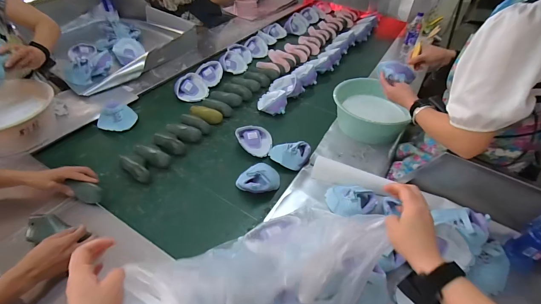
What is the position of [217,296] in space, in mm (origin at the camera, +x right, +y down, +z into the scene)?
(-68, 184, 354)

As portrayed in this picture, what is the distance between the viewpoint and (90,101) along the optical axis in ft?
3.796

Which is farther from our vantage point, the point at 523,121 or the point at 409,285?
the point at 523,121

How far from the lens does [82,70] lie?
3.843 ft

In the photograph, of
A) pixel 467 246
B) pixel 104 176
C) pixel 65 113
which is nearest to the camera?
pixel 467 246

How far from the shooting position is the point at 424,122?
74.2 centimetres

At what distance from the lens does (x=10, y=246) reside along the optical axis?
69.5 centimetres

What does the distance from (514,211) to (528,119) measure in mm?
237

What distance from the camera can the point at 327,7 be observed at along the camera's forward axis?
2.183m

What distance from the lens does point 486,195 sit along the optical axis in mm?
745

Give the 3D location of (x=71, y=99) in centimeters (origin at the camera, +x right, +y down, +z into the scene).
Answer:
(-80.7, -21.2, 113.0)

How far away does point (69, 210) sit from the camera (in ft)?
2.543

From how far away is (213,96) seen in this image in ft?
3.973

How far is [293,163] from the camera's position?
3.059 feet

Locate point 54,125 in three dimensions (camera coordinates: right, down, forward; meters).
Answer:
(-0.782, -0.096, 1.007)

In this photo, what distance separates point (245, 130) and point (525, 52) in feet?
2.513

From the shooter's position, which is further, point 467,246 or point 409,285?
point 467,246

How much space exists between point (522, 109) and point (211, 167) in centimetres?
80.7

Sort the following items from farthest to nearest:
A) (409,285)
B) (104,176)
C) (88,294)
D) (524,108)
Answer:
(104,176), (524,108), (409,285), (88,294)

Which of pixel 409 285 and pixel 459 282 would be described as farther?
pixel 409 285

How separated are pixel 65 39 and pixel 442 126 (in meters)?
1.710

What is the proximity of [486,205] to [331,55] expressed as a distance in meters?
0.992

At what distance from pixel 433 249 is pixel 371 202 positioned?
380mm
